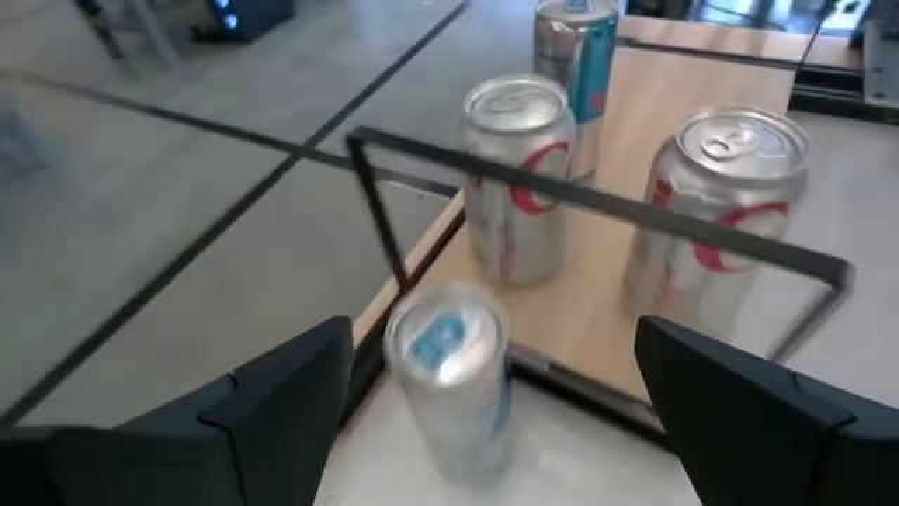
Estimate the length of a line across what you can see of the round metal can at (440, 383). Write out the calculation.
Real span ≈ 4.7 cm
Opposite edges: (403, 385), (509, 380)
Span in pixels = √((509 - 403)² + (385 - 380)²) = 106 px
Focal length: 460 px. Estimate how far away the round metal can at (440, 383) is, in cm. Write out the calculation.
Depth = focal length · real span / span in pixels = 460 · 4.7 / 106 = 20.4 cm
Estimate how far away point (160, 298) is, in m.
1.489
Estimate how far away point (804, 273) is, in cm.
13.6
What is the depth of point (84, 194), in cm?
195.7
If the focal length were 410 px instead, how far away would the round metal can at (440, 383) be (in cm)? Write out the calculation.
Depth = focal length · real span / span in pixels = 410 · 4.7 / 106 = 18.2 cm
